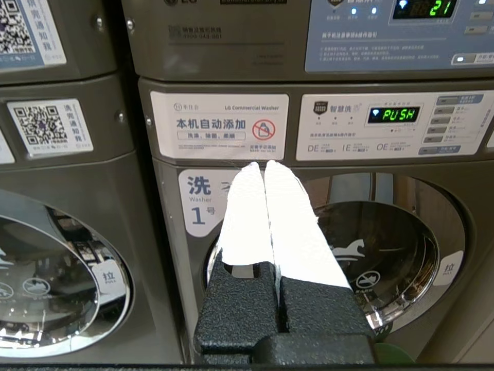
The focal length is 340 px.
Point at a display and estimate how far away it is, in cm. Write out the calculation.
Location: (388, 114)
Endpoints: (368, 115), (418, 113)
Span in pixels = √((418 − 368)² + (115 − 113)²) = 50 px
True span ≈ 7.0 cm
Depth = focal length × true span / span in pixels = 340 × 7.0 / 50 = 47.6 cm
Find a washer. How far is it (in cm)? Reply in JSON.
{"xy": [36, 287], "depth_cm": 69.6}
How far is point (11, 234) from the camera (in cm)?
61.2
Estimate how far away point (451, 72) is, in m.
0.425
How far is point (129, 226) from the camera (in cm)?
62.1
